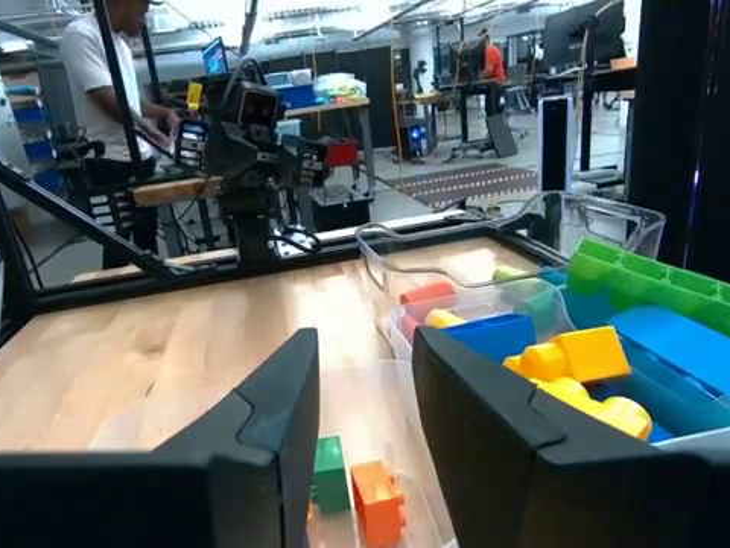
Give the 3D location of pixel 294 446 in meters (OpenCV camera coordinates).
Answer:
(-0.010, 0.024, 0.068)

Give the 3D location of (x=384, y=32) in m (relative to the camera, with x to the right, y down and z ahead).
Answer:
(0.173, -2.333, 4.821)

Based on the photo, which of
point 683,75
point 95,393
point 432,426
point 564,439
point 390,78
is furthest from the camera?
point 390,78

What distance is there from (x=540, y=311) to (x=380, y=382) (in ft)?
0.465

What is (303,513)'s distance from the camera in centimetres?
8.1

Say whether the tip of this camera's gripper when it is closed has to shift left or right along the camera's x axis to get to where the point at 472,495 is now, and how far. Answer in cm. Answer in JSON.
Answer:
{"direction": "right", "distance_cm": 1.7}

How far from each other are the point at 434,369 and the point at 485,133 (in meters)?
5.537

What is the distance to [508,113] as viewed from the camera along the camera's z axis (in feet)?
17.166

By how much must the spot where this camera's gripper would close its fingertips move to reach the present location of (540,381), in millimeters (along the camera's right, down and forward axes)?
(104, 45, 196)

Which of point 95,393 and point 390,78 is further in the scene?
point 390,78

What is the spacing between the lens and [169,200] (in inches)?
82.22

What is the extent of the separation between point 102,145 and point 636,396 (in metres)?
2.600

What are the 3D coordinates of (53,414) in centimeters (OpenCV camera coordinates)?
(-29.9, 13.6, 44.6)

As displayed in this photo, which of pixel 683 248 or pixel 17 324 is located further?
pixel 683 248

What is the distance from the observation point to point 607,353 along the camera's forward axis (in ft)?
1.076

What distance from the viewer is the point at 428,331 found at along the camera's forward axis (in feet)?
0.345

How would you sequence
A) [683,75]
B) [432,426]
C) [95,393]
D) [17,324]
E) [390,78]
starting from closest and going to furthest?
[432,426] < [95,393] < [17,324] < [683,75] < [390,78]

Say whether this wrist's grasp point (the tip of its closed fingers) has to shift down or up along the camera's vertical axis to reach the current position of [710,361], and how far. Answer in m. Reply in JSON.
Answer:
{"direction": "down", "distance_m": 0.033}

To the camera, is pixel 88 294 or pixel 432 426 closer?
pixel 432 426

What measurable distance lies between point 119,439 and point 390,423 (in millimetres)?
218

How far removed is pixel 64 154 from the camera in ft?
6.855

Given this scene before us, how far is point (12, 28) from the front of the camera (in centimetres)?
385.9

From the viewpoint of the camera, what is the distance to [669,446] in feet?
0.780

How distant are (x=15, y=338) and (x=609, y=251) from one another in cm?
73.4

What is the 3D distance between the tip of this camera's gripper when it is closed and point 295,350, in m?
0.023

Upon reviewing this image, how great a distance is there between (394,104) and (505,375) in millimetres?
5165

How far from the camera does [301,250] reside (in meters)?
0.810
